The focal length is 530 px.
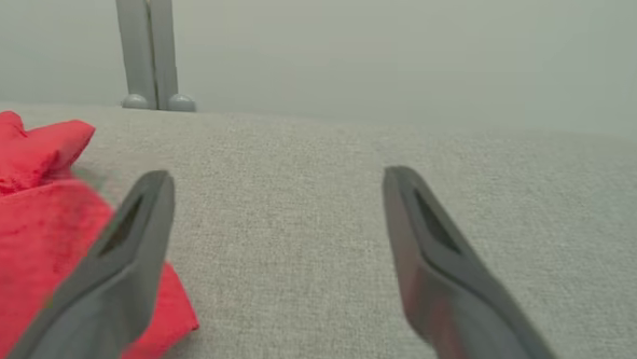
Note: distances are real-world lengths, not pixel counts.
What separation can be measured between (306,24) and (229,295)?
0.508 m

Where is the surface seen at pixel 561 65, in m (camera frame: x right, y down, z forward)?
(0.325, -0.154, 0.742)

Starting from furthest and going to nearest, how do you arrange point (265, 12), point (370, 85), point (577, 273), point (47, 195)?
point (370, 85)
point (265, 12)
point (577, 273)
point (47, 195)

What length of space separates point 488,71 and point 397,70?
123 mm

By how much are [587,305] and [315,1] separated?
0.511m

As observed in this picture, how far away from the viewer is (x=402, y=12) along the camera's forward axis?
694 millimetres

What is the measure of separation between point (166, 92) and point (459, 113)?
42.2cm

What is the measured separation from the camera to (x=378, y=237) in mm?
317

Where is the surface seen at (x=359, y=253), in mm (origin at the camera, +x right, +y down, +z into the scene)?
(23, 41, 303)

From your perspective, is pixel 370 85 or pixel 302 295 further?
pixel 370 85

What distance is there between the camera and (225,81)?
29.32 inches

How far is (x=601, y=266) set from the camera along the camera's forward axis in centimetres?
31.9

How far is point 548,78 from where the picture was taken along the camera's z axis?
75.1 cm

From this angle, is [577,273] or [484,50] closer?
[577,273]

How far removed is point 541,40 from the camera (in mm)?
722

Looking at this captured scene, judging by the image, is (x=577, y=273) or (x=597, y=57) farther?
(x=597, y=57)

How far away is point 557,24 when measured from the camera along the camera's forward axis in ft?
2.329

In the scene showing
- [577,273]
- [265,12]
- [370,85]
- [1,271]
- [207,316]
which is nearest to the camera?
[1,271]

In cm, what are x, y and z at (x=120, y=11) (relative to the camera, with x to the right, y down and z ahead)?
(-26.5, -22.6, 68.1)

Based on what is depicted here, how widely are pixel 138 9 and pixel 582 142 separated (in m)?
0.543

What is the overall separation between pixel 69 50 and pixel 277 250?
1.860ft

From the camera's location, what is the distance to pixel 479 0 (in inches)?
27.15

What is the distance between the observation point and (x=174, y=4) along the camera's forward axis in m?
0.682
